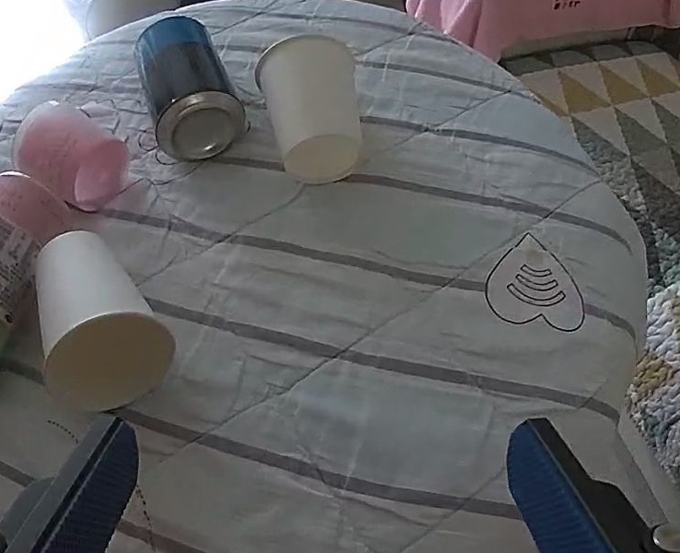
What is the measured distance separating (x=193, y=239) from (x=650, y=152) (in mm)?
838

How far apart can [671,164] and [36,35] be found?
211.8 centimetres

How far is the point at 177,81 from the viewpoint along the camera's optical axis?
365mm

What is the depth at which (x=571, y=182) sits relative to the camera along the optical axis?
383mm

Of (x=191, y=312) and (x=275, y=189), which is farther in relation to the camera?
(x=275, y=189)

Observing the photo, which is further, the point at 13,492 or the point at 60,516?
the point at 13,492

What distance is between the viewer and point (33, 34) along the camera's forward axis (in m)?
1.830

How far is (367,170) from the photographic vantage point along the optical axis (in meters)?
0.391

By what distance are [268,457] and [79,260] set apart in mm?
148

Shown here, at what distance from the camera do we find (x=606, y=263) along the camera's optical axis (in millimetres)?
348

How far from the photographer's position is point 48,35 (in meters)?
1.812

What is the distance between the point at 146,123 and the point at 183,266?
14.9 centimetres

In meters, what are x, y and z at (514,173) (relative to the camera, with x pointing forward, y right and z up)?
(0.386, 0.124, 0.072)

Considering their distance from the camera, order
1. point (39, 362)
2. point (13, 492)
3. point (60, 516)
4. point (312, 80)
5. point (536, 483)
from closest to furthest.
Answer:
1. point (60, 516)
2. point (536, 483)
3. point (13, 492)
4. point (39, 362)
5. point (312, 80)

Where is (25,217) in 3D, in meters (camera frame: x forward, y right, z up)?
(0.309, -0.192, 0.036)

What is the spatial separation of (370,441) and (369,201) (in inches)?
6.38

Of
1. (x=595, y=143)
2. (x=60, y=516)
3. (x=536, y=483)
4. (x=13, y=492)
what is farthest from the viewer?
(x=595, y=143)

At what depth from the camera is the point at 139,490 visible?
0.907 feet

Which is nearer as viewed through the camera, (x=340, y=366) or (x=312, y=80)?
(x=340, y=366)

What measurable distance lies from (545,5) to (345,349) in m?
0.865

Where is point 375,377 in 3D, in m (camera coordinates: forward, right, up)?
(0.309, 0.020, -0.055)

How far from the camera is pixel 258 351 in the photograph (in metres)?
0.320

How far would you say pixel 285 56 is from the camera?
37.1 centimetres
